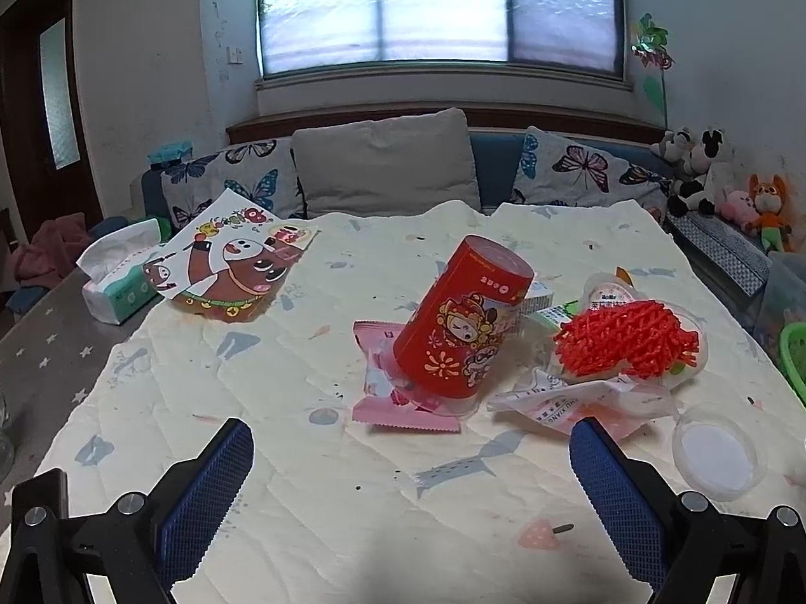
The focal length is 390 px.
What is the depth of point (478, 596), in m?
0.180
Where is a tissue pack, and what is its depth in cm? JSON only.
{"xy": [117, 290], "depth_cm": 42.4}
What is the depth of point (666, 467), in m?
0.235
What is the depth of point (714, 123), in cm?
107.1
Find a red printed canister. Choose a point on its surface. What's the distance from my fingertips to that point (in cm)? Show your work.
Where the fingertips would meet: pixel (407, 413), depth ≈ 13.1 cm
Red printed canister: pixel (445, 348), depth ≈ 26.9 cm
Forward = object depth - fingertip depth = 26.9 - 13.1 = 13.8 cm
Right of the fingertips ≈ 2.7 cm
Down from the fingertips ≈ -0.9 cm
Total distance = √(forward² + right² + down²) = √(13.8² + 2.7² + (-0.9)²) = 14.1 cm
